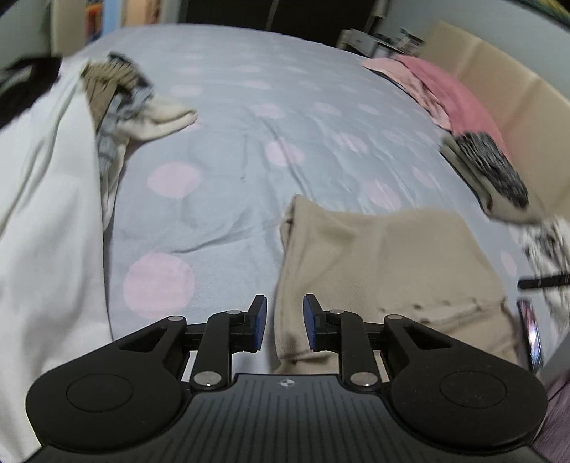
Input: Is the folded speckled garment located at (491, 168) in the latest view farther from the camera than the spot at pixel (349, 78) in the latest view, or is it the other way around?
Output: the spot at pixel (349, 78) in the latest view
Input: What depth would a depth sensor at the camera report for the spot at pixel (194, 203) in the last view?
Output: 29.3 cm
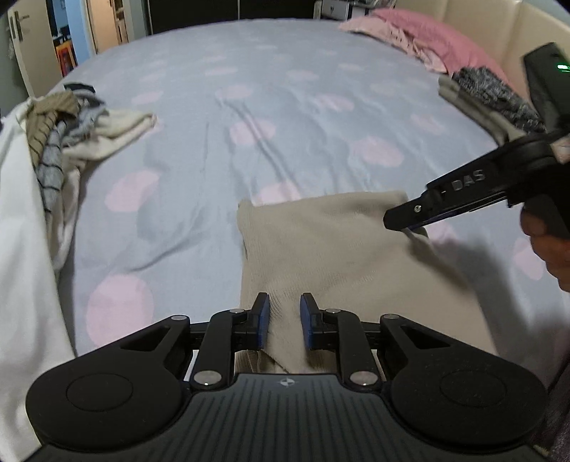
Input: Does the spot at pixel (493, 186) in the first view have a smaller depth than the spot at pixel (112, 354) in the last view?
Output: no
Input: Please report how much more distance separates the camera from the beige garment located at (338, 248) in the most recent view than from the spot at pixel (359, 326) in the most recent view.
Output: 11.1 cm
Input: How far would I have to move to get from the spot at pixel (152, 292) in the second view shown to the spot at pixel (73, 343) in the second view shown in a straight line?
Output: 9.3 cm
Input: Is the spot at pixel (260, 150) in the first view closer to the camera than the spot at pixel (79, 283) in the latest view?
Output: no
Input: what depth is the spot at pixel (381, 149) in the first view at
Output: 51.6 cm
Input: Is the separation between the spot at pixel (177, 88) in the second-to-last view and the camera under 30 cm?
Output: no
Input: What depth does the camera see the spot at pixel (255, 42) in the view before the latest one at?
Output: 85.3 cm
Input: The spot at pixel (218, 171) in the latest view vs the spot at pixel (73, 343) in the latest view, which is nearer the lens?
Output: the spot at pixel (73, 343) in the latest view
